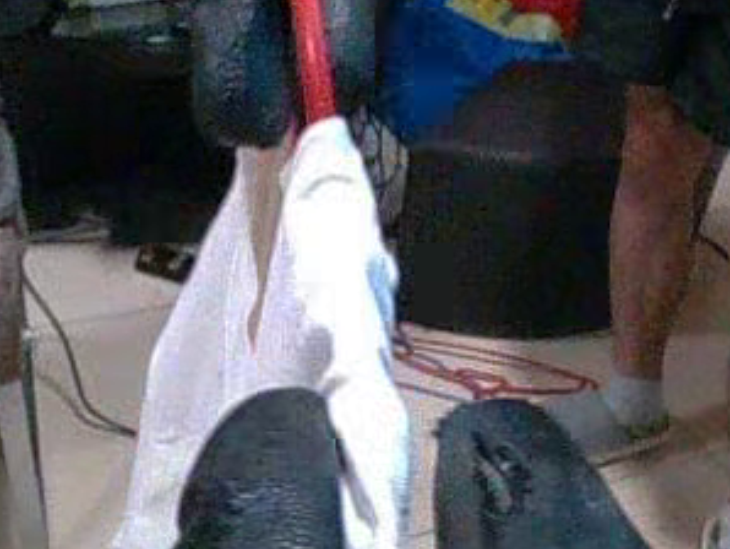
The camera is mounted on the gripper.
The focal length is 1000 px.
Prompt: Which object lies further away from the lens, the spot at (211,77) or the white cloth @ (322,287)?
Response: The spot at (211,77).

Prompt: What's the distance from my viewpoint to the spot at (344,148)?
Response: 13.0 centimetres.

